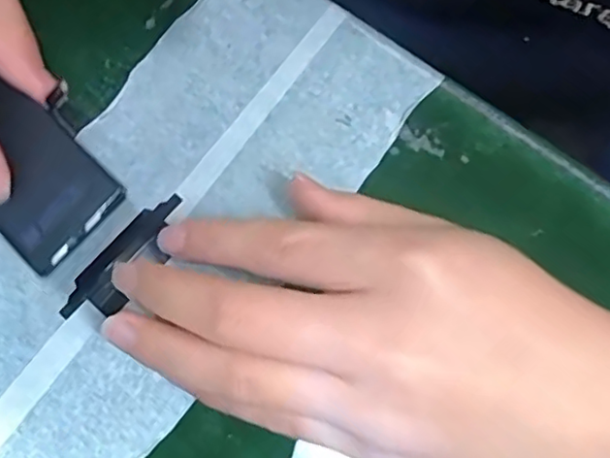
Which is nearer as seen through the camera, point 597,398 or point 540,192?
point 597,398

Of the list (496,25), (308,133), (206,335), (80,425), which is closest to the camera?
(206,335)

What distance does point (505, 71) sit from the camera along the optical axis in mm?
290

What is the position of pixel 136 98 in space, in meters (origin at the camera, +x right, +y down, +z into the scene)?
(-0.062, -0.049, 0.220)

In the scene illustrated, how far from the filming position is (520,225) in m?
0.23

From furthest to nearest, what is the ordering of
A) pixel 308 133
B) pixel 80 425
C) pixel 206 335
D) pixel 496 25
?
pixel 496 25 > pixel 308 133 > pixel 80 425 > pixel 206 335

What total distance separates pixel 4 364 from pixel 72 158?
0.07 m

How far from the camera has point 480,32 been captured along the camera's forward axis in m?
0.28

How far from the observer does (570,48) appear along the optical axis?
256 mm

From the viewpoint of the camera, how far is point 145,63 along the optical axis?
22.3 cm

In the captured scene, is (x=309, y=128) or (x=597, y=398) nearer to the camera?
(x=597, y=398)

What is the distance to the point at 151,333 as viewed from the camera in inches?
6.97

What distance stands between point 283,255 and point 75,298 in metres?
0.08

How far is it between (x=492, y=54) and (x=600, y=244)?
0.10m

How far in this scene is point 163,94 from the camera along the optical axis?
8.75 inches

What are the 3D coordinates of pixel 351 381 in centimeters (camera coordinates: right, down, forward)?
(1.1, 3.9, 16.2)

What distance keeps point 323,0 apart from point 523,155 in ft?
0.30

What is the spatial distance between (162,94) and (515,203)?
0.434ft

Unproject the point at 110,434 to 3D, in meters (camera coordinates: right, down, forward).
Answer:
(-0.063, 0.067, 0.194)

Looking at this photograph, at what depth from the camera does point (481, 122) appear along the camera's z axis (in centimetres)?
23.8

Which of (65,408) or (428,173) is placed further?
(428,173)

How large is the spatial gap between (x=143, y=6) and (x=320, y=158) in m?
0.09

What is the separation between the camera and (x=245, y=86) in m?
0.23
